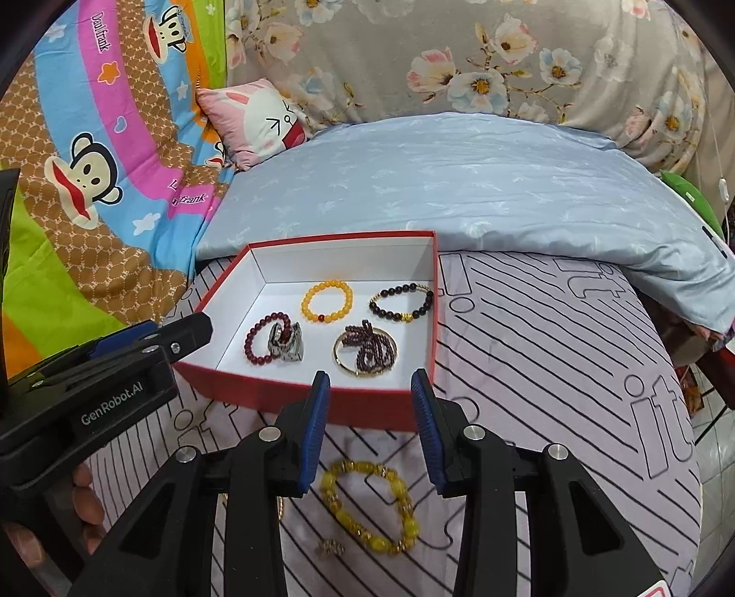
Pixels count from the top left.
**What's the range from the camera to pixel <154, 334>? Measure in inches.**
approx. 4.0in

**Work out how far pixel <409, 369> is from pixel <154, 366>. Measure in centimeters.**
approx. 20.0cm

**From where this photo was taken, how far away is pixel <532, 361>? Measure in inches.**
approx. 8.6in

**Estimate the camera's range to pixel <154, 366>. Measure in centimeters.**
approx. 7.5cm

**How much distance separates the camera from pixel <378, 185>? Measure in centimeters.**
approx. 47.0cm

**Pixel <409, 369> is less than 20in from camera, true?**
yes

